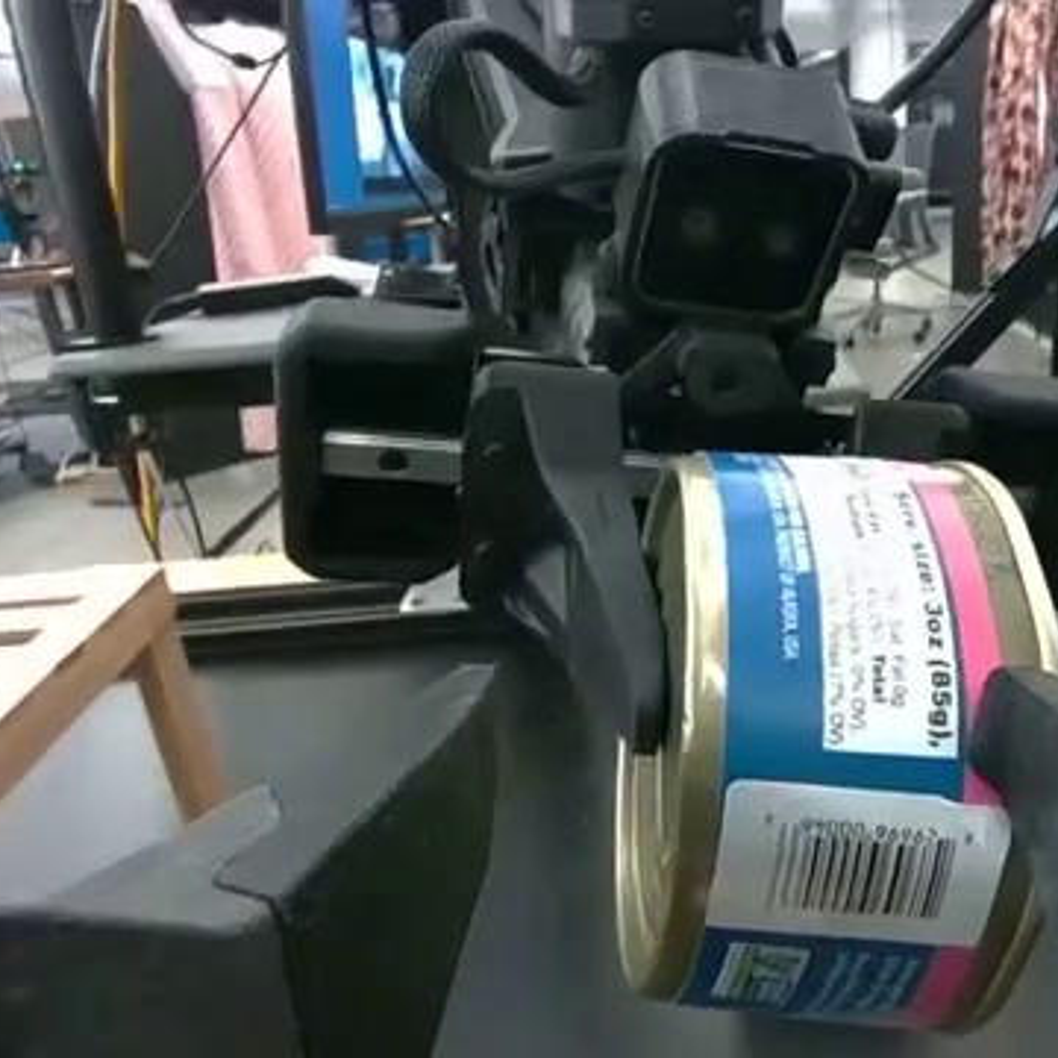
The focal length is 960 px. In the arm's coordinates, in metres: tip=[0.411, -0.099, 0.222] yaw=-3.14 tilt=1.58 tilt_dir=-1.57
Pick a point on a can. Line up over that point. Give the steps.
Can: at (818, 871)
Going straight down, the gripper lands at: (754, 703)
Offset right in the picture ~ 0.006 m
Offset up in the picture ~ -0.007 m
Picture right, in the arm's axes = (cos(yaw), sin(yaw)) = (cos(-3.14), sin(-3.14)) = (-1.000, -0.002)
Picture up, in the arm's axes = (-sin(yaw), cos(yaw)) = (0.002, -1.000)
Move = offset right * picture right + offset up * picture up = 0.006 * (-1.000, -0.002) + (-0.007) * (0.002, -1.000) = (-0.006, 0.007) m
New position = tip + move = (0.411, -0.099) + (-0.006, 0.007) = (0.405, -0.092) m
Length of the move = sqrt((-0.006)**2 + 0.007**2) = 0.009 m
Lined up already (within 0.02 m)? 0.009 < 0.02, so yes
